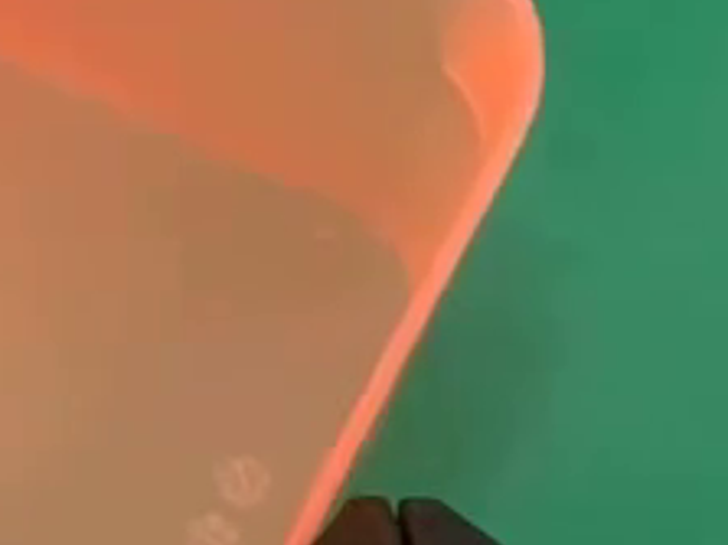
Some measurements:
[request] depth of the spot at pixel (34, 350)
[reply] The camera is 6.9 in from the spot at pixel (34, 350).
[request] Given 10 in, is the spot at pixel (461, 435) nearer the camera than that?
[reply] yes
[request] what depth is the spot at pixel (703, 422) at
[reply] 6.7 in from the camera.
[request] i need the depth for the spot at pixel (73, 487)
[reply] The depth is 6.5 in.
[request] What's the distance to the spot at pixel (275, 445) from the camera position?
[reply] It's about 6.6 in away.
